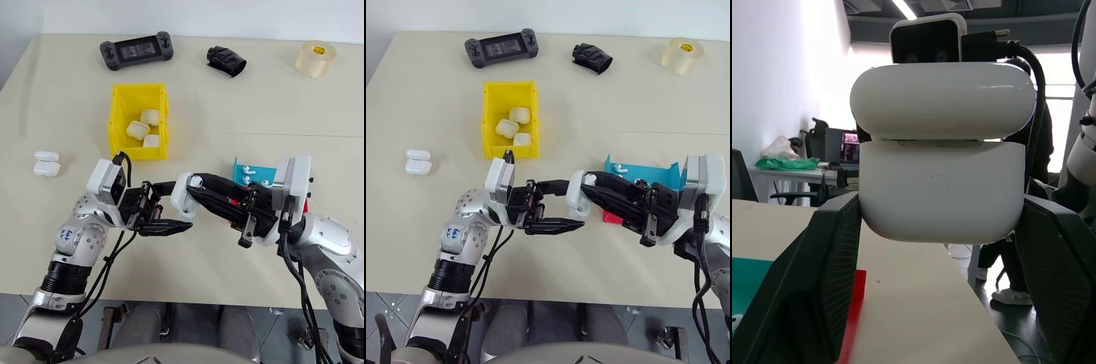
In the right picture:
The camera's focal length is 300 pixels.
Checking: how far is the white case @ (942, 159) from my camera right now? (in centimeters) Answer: Depth: 8.8cm.
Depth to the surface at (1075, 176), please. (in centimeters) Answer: The depth is 31.8cm.
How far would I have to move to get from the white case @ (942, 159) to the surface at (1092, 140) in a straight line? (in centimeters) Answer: They're about 27.1cm apart.
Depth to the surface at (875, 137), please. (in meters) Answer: The camera is 0.089m from the surface at (875, 137).
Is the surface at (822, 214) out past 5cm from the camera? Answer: yes
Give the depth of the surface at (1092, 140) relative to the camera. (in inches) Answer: Somewhere near 11.6in.
